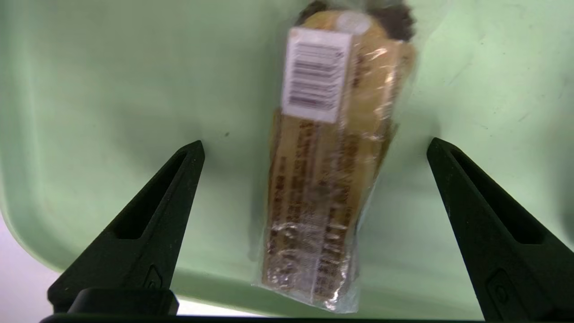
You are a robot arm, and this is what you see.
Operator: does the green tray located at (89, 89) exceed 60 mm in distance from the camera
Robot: Yes.
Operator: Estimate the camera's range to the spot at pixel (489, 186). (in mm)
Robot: 88 mm.
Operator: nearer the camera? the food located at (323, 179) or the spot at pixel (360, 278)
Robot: The food located at (323, 179).
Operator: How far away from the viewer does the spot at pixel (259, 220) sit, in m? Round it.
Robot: 0.14 m.
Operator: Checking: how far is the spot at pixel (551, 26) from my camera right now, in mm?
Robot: 104 mm.
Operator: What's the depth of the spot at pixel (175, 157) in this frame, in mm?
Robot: 101 mm.
